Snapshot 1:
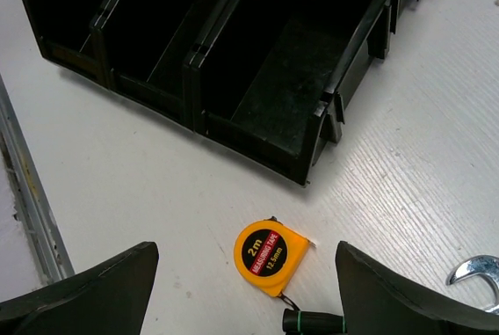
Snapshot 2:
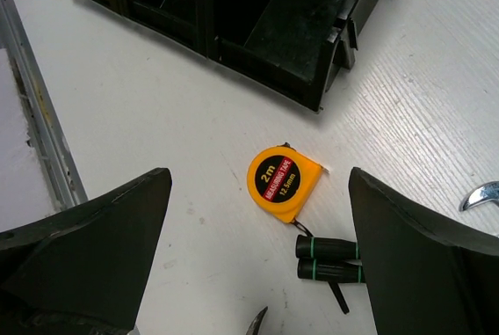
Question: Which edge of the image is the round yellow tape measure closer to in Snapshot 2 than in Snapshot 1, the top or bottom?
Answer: top

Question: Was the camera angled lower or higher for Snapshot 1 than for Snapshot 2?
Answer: higher

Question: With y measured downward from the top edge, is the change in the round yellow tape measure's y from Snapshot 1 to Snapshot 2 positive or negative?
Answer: negative

